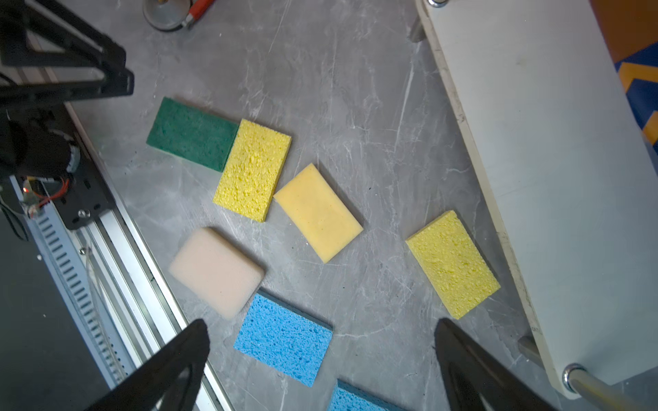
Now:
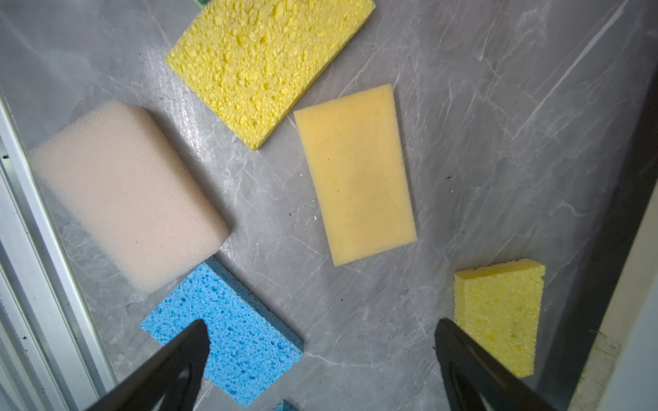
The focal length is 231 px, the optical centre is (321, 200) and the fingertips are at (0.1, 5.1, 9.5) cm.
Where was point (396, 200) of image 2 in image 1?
[341, 213]
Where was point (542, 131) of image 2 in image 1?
[408, 141]
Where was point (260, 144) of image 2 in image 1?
[264, 218]
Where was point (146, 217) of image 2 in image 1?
[222, 276]
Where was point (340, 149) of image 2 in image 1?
[301, 202]
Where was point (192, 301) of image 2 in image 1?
[256, 320]
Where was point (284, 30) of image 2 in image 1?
[257, 165]
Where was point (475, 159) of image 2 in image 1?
[379, 172]
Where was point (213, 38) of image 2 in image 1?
[229, 183]
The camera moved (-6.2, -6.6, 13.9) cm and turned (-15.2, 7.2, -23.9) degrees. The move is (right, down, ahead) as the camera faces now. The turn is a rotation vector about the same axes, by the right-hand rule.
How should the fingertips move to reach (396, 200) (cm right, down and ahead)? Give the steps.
Same point in image 1: (341, 213)
Lens distortion: small
Without the rotation = (341, 213) rotated by (15.2, -7.2, 23.9) degrees = (318, 154)
Parallax in x = 318 - 396 = -78 px
Pixels from centre = 318 - 321 = -3 px
Depth = (focal length · move right - pixels from centre · move ahead) / parallax = (231 · (-6.2) - (-3) · 13.9) / (-78) = (-1432.2 - (-41.7)) / (-78) = -1390.5 / (-78) = 17.8 cm
Right of the camera = (x - centre x) · depth / focal length = (396 - 321) · 17.8 / 231 = 5.8 cm
Down from the camera = (y - centre y) · depth / focal length = (200 - 200) · 17.8 / 231 = 0.0 cm
From the fingertips = (right, down, depth) - fingertips = (5.8, 0.0, 17.8) - (0.1, 5.1, 9.5) = (5.7, -5.1, 8.3) cm
Would the fingertips close on that exact spot? no
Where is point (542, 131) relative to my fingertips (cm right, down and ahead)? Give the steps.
Same point in image 1: (408, 141)
Lens distortion: small
Without the rotation = (408, 141) rotated by (15.2, -7.2, 23.9) degrees = (412, 114)
Parallax in x = 412 - 542 = -130 px
Pixels from centre = 412 - 321 = 91 px
Depth = (focal length · move right - pixels from centre · move ahead) / parallax = (231 · (-6.2) - 91 · 13.9) / (-130) = (-1432.2 - 1264.9) / (-130) = -2697.1 / (-130) = 20.7 cm
Right of the camera ≈ 19.9 cm
Down from the camera ≈ -5.8 cm
From the fingertips = (right, down, depth) - fingertips = (19.9, -5.8, 20.7) - (0.1, 5.1, 9.5) = (19.8, -10.9, 11.2) cm
Would the fingertips close on that exact spot? no
